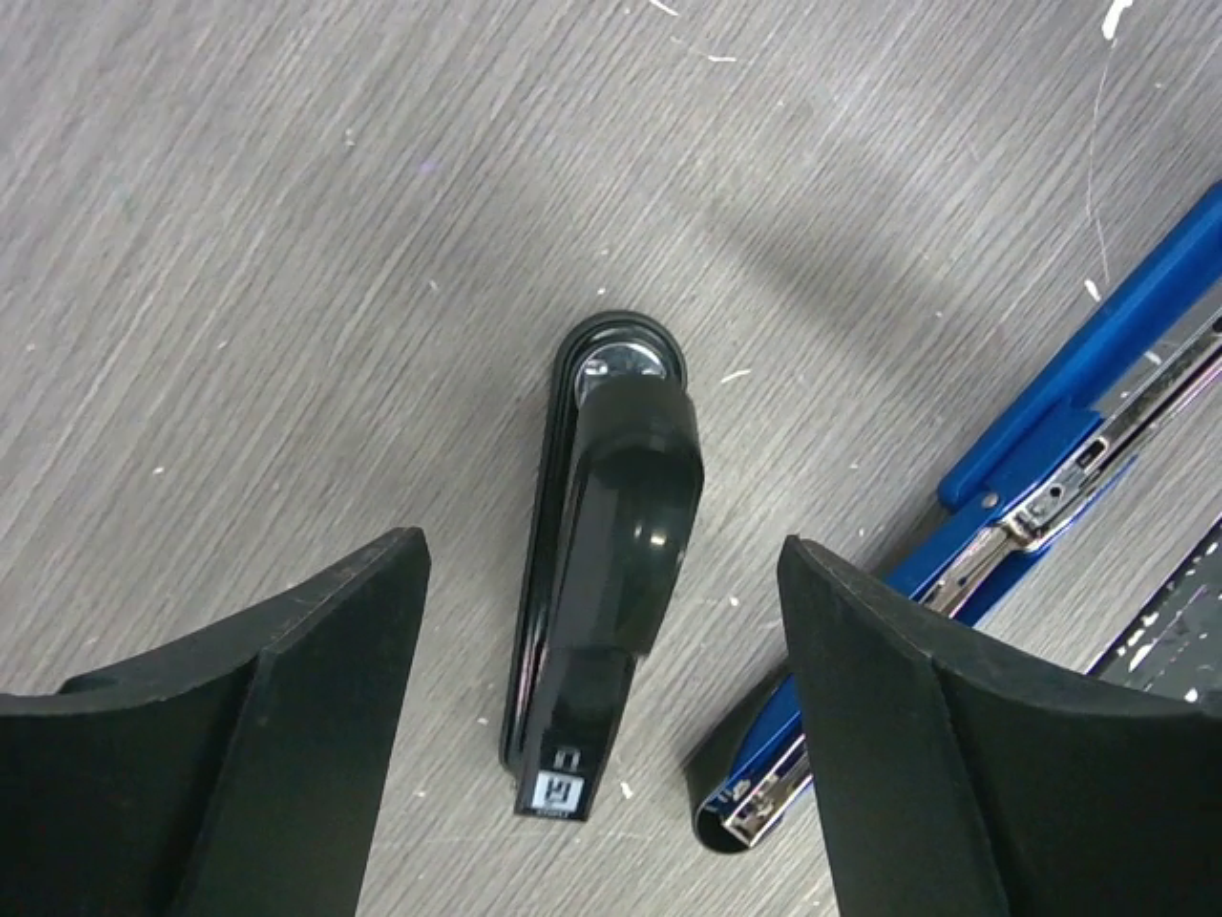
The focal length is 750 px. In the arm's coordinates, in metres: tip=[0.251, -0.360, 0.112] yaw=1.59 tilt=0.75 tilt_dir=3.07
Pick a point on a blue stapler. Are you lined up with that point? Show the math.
Blue stapler: at (1142, 358)
Going straight down, the gripper lands at: (597, 539)
Gap right in the image ≈ 0.177 m
Gap up in the image ≈ 0.041 m
Image right, in the arm's axes = (cos(yaw), sin(yaw)) = (cos(1.59), sin(1.59)) = (-0.019, 1.000)
Image up, in the arm's axes = (-sin(yaw), cos(yaw)) = (-1.000, -0.019)
Move = gap right × image right + gap up × image up = 0.177 × (-0.019, 1.000) + 0.041 × (-1.000, -0.019) = (-0.044, 0.176) m
Target = tip + move = (0.251, -0.360) + (-0.044, 0.176) = (0.207, -0.184) m
Distance to move = √((-0.044)² + 0.176²) = 0.181 m
Lined up (within 0.02 m)? 0.181 ≥ 0.02, so no
